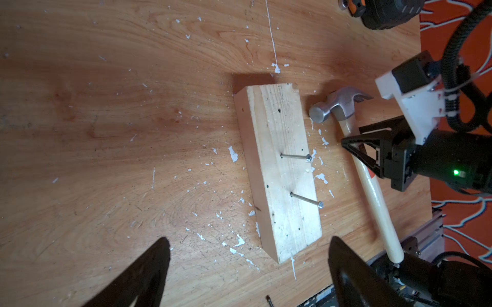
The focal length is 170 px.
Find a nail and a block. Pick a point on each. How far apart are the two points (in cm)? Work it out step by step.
Nail: pixel (318, 204), depth ~ 19.4 cm
Block: pixel (269, 109), depth ~ 20.6 cm
Offset in the image plane ~ 11.6 cm
Depth offset = 20.6 - 19.4 = 1.2 cm
Straight-line distance = sqrt(offset in the image plane**2 + depth offset**2) = sqrt(11.6**2 + 1.2**2) = 11.7 cm
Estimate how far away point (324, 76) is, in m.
0.32
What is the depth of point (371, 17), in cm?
36.0
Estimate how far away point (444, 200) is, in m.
0.56
